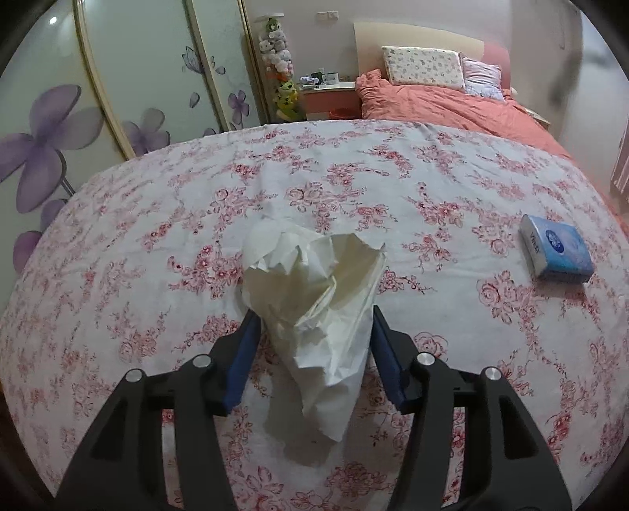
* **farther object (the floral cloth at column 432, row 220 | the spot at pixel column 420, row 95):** The spot at pixel column 420, row 95.
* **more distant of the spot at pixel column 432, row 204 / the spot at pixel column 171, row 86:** The spot at pixel column 171, row 86.
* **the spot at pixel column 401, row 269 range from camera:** 14.3 centimetres.
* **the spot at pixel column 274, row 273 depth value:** 10.1 centimetres.
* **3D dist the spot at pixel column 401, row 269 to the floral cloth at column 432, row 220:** 5.4 centimetres.
